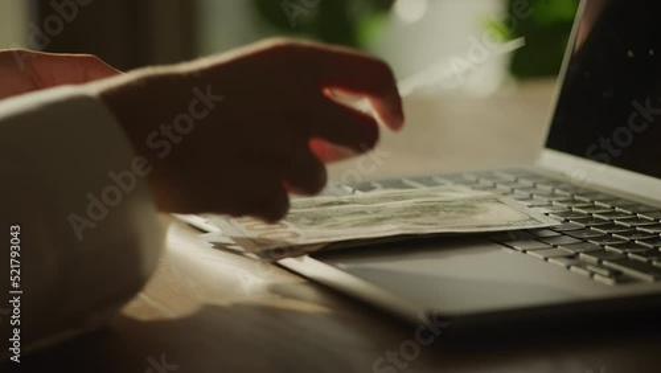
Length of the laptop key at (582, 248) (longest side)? About 1.8 cm, I think.
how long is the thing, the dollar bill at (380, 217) About 14.4 cm.
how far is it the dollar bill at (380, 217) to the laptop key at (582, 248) Somewhere around 8.8 cm.
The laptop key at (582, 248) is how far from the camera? About 61.2 cm.
